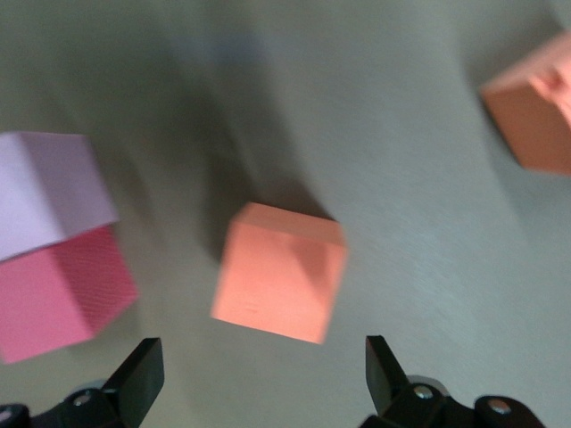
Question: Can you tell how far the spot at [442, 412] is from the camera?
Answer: 3.8 inches.

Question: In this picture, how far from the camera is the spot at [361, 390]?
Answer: 10.5 inches.

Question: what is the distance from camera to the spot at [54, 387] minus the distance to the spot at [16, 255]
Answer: 3.4 inches.

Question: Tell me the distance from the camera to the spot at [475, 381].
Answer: 10.2 inches.

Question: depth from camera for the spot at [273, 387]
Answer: 10.6 inches.

